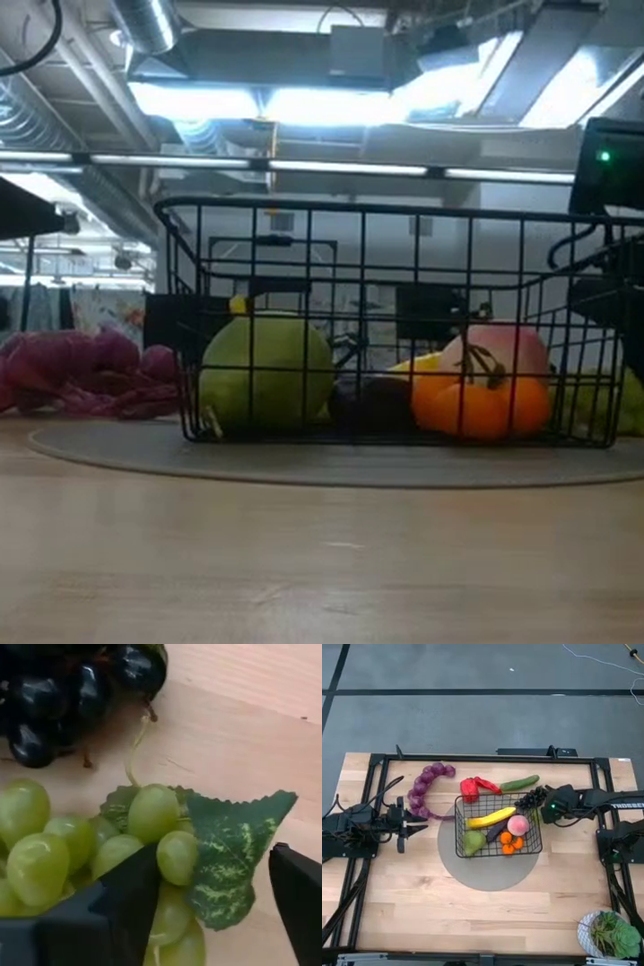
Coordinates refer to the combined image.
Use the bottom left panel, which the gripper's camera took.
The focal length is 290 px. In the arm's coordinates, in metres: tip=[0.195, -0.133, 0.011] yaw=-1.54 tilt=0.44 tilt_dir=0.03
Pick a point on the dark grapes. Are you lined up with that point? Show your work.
Dark grapes: at (22, 698)
Spot straight below the gripper: (220, 853)
Offset right in the picture ≈ -0.072 m
Offset up in the picture ≈ 0.056 m
Picture right, in the arm's axes = (cos(yaw), sin(yaw)) = (cos(-1.54), sin(-1.54)) = (0.031, -1.000)
Picture up, in the arm's axes = (-sin(yaw), cos(yaw)) = (1.000, 0.031)
Move = offset right · picture right + offset up · picture up = -0.072 · (0.031, -1.000) + 0.056 · (1.000, 0.031) = (0.054, 0.074) m
New position = tip + move = (0.195, -0.133) + (0.054, 0.074) = (0.249, -0.059) m
Distance to move = √(0.054² + 0.074²) = 0.092 m
Lined up (within 0.02 m)? 0.092 ≥ 0.02, so no
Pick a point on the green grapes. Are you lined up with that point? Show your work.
Green grapes: at (48, 854)
Spot straight below the gripper: (220, 853)
Offset right in the picture ≈ -0.058 m
Offset up in the picture ≈ 0.001 m
Picture right, in the arm's axes = (cos(yaw), sin(yaw)) = (cos(-1.54), sin(-1.54)) = (0.031, -1.000)
Picture up, in the arm's axes = (-sin(yaw), cos(yaw)) = (1.000, 0.031)
Move = offset right · picture right + offset up · picture up = -0.058 · (0.031, -1.000) + 0.001 · (1.000, 0.031) = (-0.001, 0.058) m
New position = tip + move = (0.195, -0.133) + (-0.001, 0.058) = (0.194, -0.075) m
Distance to move = √((-0.001)² + 0.058²) = 0.058 m
Lined up (within 0.02 m)? 0.058 ≥ 0.02, so no
